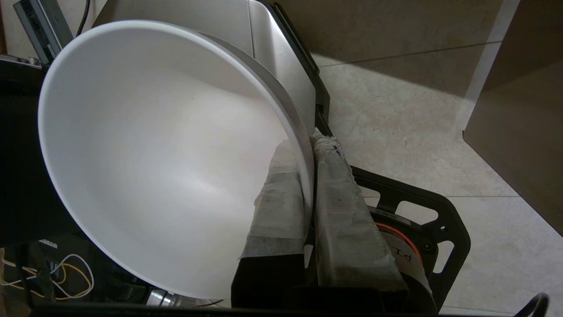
- Depth estimate for point column 166, row 16, please.
A. 0.33 m
B. 0.23 m
C. 0.16 m
D. 0.47 m
- D. 0.47 m
- Along the camera's depth axis, how much farther is point column 377, row 87 than point column 529, row 24?
A. 0.09 m
B. 0.20 m
C. 0.06 m
D. 0.13 m
- B. 0.20 m
- Where along the depth axis is point column 548, row 17, counting from the camera?
A. 0.40 m
B. 0.09 m
C. 0.19 m
D. 0.04 m
- A. 0.40 m
- Point column 539, row 267 and point column 479, row 22: which is further from the camera?
A. point column 539, row 267
B. point column 479, row 22
- A. point column 539, row 267
- From the camera, how far is point column 372, row 60?
A. 0.24 m
B. 0.39 m
C. 0.62 m
- C. 0.62 m
- how far apart point column 372, row 60 and point column 548, row 17
A. 0.77 m
B. 0.29 m
C. 0.47 m
- B. 0.29 m
- how far point column 166, row 16 from point column 539, row 267
A. 0.97 m
B. 0.66 m
C. 1.43 m
- A. 0.97 m
